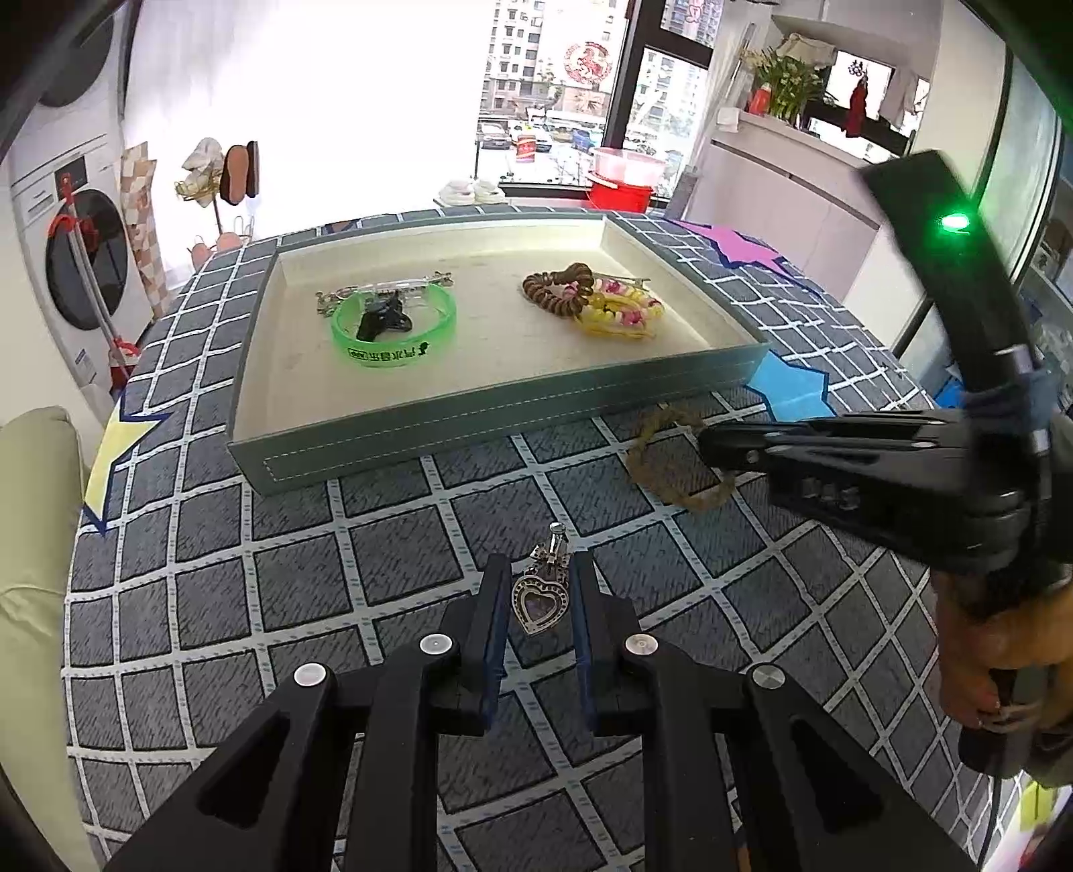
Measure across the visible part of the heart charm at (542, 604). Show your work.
Actual span ≈ 1.9 cm
Endpoints: (526, 572), (553, 625)
Apparent span = √((553 − 526)² + (625 − 572)²) = 59 px
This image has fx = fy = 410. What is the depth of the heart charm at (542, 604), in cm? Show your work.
Depth = focal length × actual span ÷ apparent span = 410 × 1.9 ÷ 59 = 13.2 cm
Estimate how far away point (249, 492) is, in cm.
15.1
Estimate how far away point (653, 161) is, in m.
1.518
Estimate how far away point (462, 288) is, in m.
0.266
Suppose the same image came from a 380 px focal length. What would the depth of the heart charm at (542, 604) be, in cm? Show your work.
Depth = focal length × actual span ÷ apparent span = 380 × 1.9 ÷ 59 = 12.2 cm
